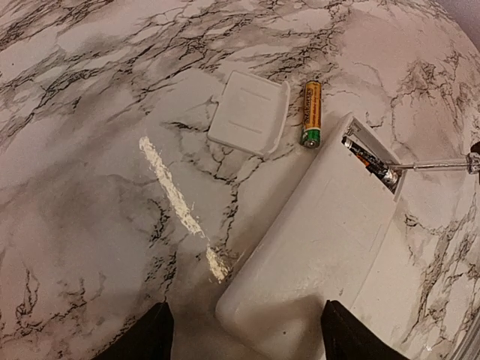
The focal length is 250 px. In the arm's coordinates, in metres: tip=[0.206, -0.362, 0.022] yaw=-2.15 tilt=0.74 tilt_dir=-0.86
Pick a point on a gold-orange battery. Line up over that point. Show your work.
Gold-orange battery: pixel (312, 105)
Where the gripper would land: (247, 316)
Gap right in the image ≈ 0.041 m
Gap up in the image ≈ 0.107 m
Image right, in the arm's axes = (cos(yaw), sin(yaw)) = (cos(-2.15), sin(-2.15)) = (-0.547, -0.837)
Image up, in the arm's axes = (-sin(yaw), cos(yaw)) = (0.837, -0.547)
Move = gap right × image right + gap up × image up = 0.041 × (-0.547, -0.837) + 0.107 × (0.837, -0.547) = (0.067, -0.093) m
New position = tip + move = (0.206, -0.362) + (0.067, -0.093) = (0.273, -0.455) m
Distance to move = √(0.067² + (-0.093)²) = 0.115 m
Lined up before moving (within 0.02 m)? 0.115 ≥ 0.02, so no
